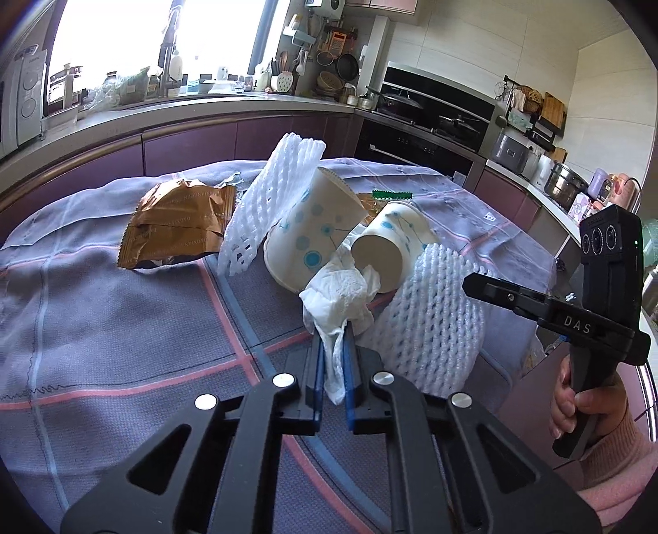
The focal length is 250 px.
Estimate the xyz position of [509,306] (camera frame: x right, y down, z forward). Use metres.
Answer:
(0.091, 0.021, 0.105)

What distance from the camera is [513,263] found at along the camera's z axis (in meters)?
0.325

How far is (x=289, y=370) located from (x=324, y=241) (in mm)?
84

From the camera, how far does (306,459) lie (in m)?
0.098

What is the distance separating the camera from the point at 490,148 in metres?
1.443

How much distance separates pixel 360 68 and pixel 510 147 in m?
1.311

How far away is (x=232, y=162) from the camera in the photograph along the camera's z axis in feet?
1.117

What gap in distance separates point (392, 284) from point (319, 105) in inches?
49.24

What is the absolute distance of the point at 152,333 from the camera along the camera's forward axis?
0.126 m

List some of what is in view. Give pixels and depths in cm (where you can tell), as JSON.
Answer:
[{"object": "kitchen counter", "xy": [206, 111], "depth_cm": 56.9}, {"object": "crumpled white tissue", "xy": [341, 292], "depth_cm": 11.7}, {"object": "stove", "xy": [432, 119], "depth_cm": 144.3}, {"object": "brown wrapper", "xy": [177, 222], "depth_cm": 17.0}, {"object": "grey checked tablecloth", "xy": [103, 329]}]

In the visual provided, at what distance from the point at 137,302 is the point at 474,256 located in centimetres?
36.7

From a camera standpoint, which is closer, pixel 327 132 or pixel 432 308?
pixel 432 308

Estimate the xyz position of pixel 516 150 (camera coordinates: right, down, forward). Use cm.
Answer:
(114.8, -70.9, 114.0)

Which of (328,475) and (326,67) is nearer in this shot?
(328,475)

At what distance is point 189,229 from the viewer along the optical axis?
17.4 cm

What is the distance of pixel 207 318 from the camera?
15.0cm

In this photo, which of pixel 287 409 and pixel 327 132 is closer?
pixel 287 409

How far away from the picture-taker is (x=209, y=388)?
11.4cm
